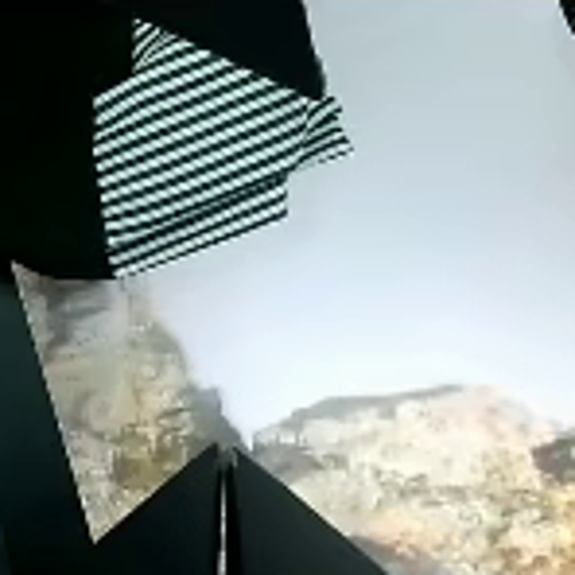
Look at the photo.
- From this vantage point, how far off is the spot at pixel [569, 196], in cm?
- 48.8 centimeters, roughly.
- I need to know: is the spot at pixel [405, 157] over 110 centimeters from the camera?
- No
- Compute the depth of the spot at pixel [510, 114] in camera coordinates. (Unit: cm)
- Close to 52.3 centimeters.
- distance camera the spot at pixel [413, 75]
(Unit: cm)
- It's 54.3 centimeters away.
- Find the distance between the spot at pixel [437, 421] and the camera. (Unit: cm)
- 41.4 centimeters.
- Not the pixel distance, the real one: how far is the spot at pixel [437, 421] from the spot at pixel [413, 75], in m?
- Around 0.226 meters, point to point.
